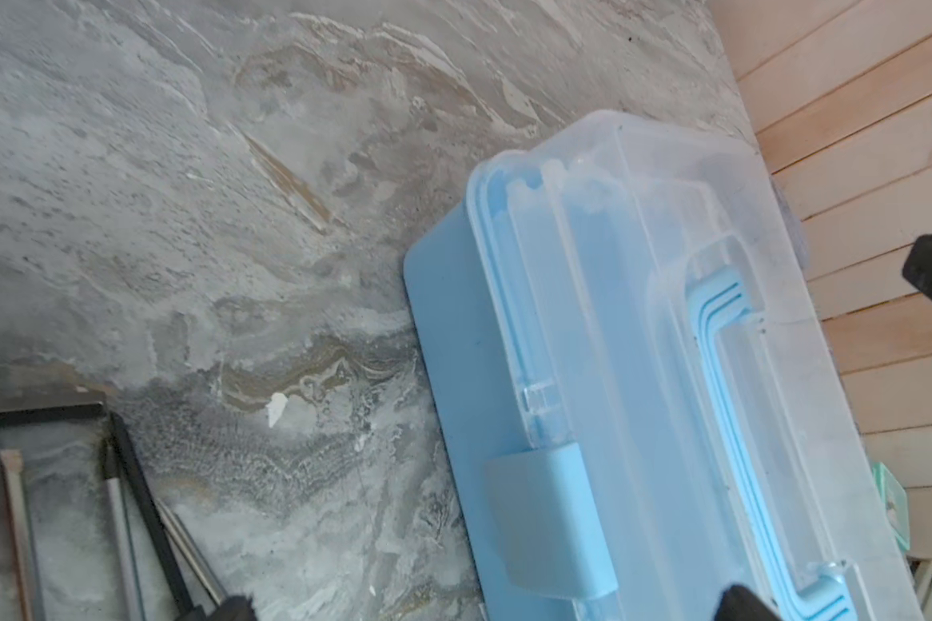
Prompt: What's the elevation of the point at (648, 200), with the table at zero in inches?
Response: 4.9 in.

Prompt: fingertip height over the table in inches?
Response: 5.3 in.

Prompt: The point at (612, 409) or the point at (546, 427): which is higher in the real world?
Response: The point at (612, 409).

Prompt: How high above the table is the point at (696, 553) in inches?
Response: 4.4 in.

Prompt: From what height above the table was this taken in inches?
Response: 8.6 in.

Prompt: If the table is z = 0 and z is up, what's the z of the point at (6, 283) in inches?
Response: 0.0 in.

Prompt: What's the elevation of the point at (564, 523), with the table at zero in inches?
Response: 3.2 in.

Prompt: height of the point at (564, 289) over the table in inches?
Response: 3.7 in.

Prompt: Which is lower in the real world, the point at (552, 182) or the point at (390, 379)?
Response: The point at (390, 379).

